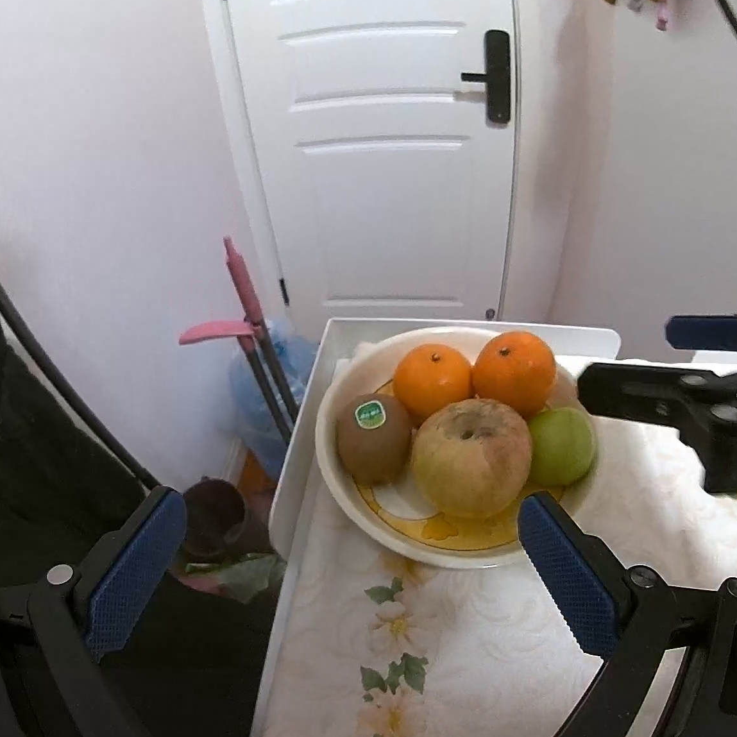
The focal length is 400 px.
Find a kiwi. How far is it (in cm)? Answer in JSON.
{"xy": [372, 427], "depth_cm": 24.6}
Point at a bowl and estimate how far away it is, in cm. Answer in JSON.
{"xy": [397, 517], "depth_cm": 23.9}
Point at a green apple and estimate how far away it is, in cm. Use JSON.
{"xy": [561, 433], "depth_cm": 21.4}
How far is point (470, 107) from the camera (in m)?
0.83
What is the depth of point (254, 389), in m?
0.90
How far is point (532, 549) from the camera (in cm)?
9.7
